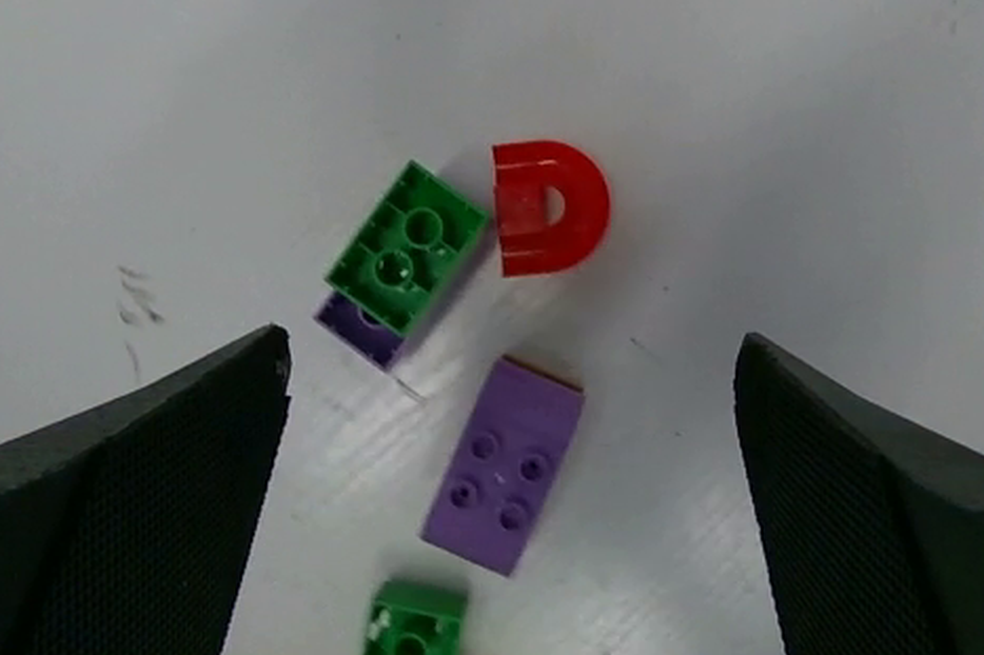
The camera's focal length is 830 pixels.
Scrolling through this picture from its lower end, which of the purple brick at (504,458) or the red arch do you come across first?
A) the red arch
B) the purple brick
B
After applying np.flipud to the image, which would appear lower, the red arch or the purple brick at (504,458)?
A) the purple brick
B) the red arch
B
